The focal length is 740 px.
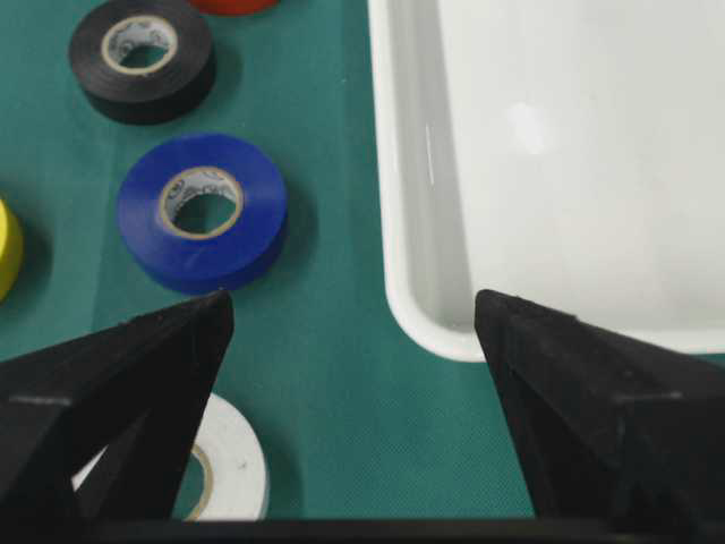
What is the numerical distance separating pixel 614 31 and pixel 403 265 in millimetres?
202

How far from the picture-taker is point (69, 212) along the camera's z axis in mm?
342

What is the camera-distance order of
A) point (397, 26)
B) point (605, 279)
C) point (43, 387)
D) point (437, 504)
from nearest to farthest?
1. point (43, 387)
2. point (437, 504)
3. point (605, 279)
4. point (397, 26)

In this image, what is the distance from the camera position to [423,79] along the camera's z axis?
0.376 metres

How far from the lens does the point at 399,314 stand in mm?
276

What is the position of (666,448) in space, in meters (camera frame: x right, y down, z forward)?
(0.033, 0.018, 0.078)

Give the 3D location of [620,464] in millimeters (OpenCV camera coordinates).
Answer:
(31, 21, 87)

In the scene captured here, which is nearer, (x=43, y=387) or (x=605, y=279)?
(x=43, y=387)

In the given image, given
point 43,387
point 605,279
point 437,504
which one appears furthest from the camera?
point 605,279

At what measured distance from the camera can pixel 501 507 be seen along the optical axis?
0.288 m

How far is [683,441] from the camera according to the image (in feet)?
0.260

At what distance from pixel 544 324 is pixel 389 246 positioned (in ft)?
0.558

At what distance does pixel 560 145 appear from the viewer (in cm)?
36.0

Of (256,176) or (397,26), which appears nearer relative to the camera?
(256,176)

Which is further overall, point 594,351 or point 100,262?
point 100,262

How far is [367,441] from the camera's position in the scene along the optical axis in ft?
0.979

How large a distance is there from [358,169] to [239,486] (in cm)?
15.9

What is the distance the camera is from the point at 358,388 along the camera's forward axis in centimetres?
30.8

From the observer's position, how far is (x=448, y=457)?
29.6 cm

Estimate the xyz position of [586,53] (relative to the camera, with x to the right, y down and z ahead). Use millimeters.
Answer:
(120, -120, 384)

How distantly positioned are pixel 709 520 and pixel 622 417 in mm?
14

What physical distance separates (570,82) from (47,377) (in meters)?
0.338

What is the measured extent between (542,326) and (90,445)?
0.231 ft
